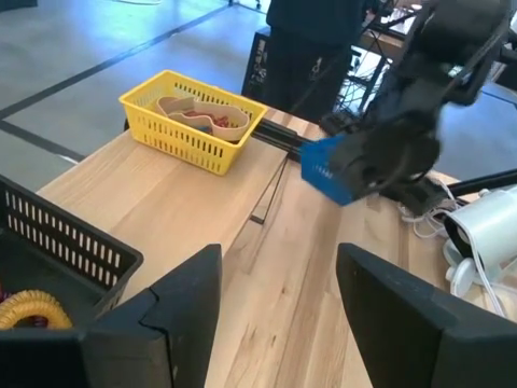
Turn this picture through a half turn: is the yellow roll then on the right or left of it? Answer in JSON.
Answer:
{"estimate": "right"}
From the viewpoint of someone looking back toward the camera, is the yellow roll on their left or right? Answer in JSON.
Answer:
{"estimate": "right"}
